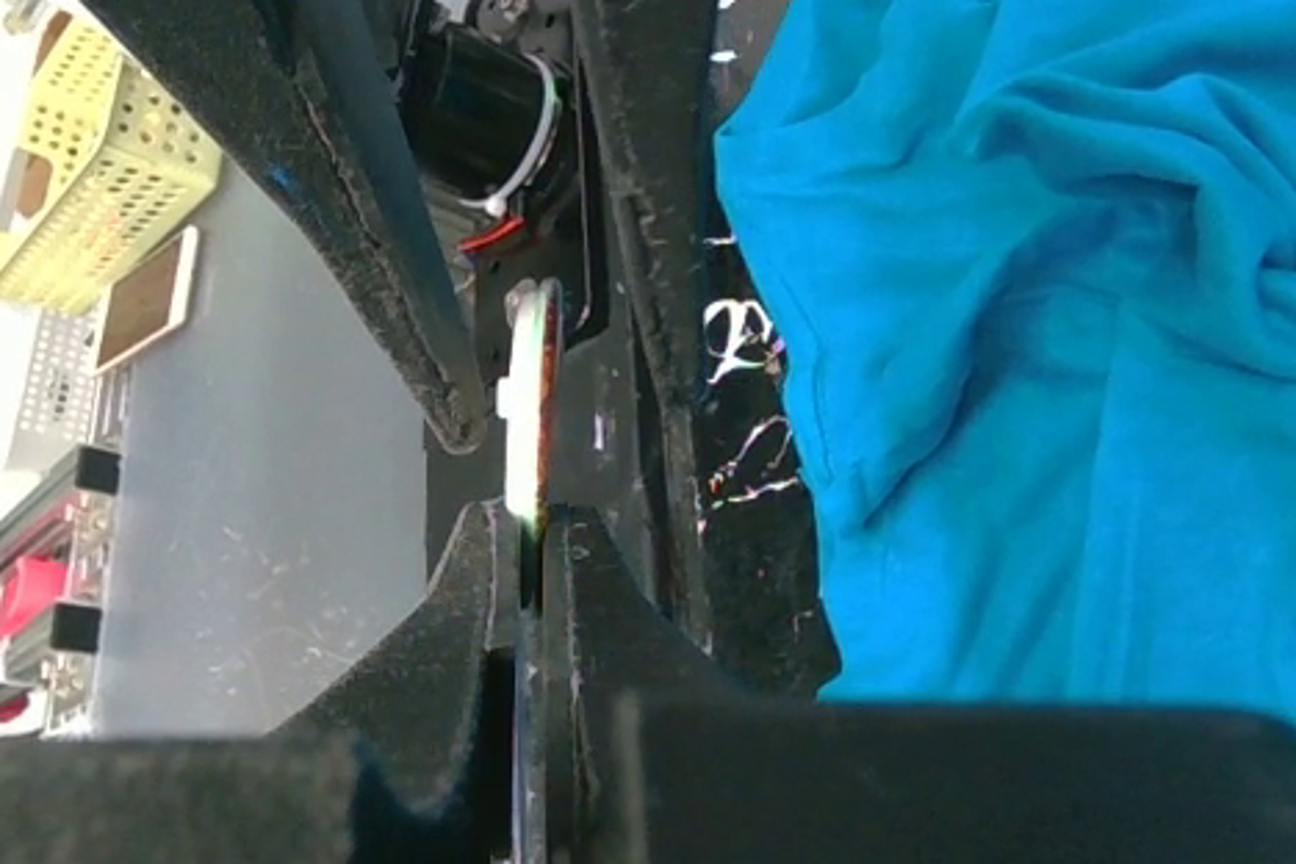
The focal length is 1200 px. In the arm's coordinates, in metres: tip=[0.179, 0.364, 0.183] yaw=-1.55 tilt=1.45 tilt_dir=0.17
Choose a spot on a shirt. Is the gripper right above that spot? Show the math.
Shirt: at (1261, 250)
Where the gripper would land: (1133, 701)
Offset right in the picture ≈ 0.064 m
Offset up in the picture ≈ 0.051 m
Picture right, in the arm's axes = (cos(yaw), sin(yaw)) = (cos(-1.55), sin(-1.55)) = (0.021, -1.000)
Picture up, in the arm's axes = (-sin(yaw), cos(yaw)) = (1.000, 0.021)
Move = offset right × picture right + offset up × picture up = 0.064 × (0.021, -1.000) + 0.051 × (1.000, 0.021) = (0.052, -0.063) m
New position = tip + move = (0.179, 0.364) + (0.052, -0.063) = (0.231, 0.301) m
Distance to move = √(0.052² + (-0.063)²) = 0.082 m
Lined up (within 0.02 m)? 0.082 ≥ 0.02, so no
